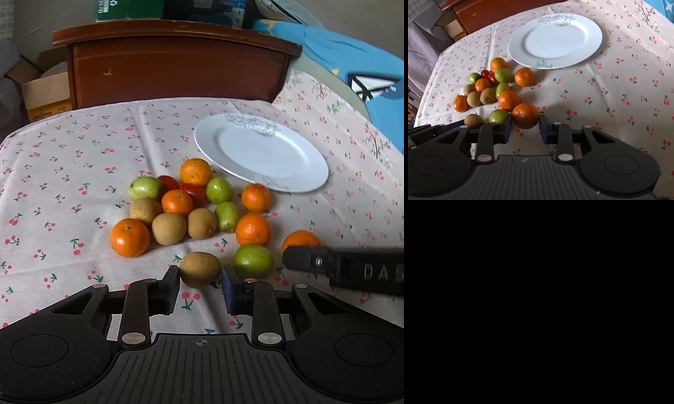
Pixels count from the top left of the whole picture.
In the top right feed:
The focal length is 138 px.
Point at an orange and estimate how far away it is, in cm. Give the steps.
Pixel: (526, 115)
Endpoints: (525, 102), (525, 129)
Span in the image = 129 - 102 = 27 px
Actual span ~ 2.7 cm
Depth = focal length * actual span / span in the image = 138 * 2.7 / 27 = 13.8 cm
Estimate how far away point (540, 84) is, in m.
0.22
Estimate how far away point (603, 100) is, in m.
0.17
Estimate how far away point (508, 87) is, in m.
0.22
